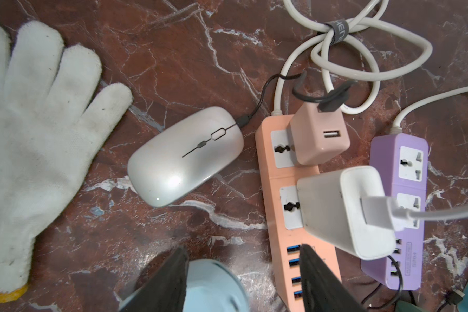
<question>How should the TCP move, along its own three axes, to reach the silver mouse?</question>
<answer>4.7 centimeters left / 1.9 centimeters up / 7.9 centimeters forward</answer>
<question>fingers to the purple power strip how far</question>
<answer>approximately 20.3 centimeters</answer>
